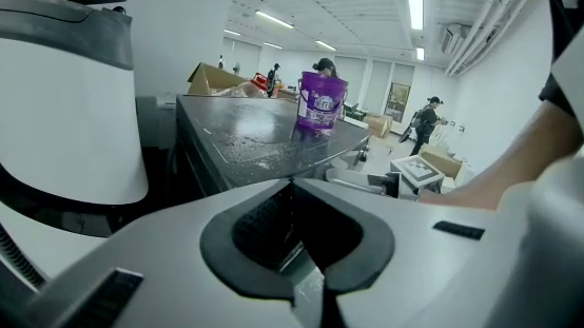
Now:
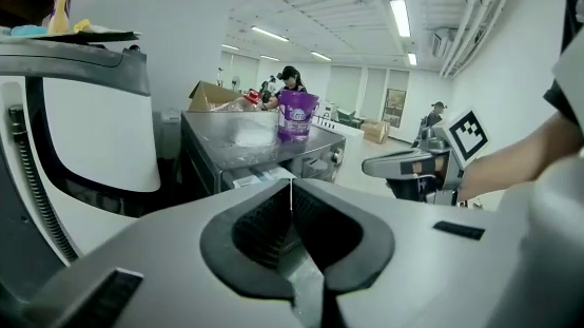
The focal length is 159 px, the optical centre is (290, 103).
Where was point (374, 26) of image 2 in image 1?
[384, 17]
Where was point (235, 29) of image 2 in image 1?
[238, 13]
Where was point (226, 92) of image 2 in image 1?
[229, 76]
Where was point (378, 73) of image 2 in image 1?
[383, 66]
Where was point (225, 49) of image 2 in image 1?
[226, 34]
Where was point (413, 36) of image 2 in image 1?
[425, 30]
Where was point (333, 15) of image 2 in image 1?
[343, 2]
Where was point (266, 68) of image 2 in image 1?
[268, 56]
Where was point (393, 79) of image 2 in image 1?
[398, 73]
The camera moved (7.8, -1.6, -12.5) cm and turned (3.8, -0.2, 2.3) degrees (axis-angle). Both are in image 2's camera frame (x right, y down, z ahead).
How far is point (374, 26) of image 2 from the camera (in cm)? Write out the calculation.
Match in image 1: (384, 17)
Lens distortion: too large to triangulate
Estimated depth ≈ 307.1 cm
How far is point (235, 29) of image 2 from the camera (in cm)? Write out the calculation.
Match in image 1: (238, 13)
Lens distortion: too large to triangulate
Estimated depth ≈ 422.9 cm
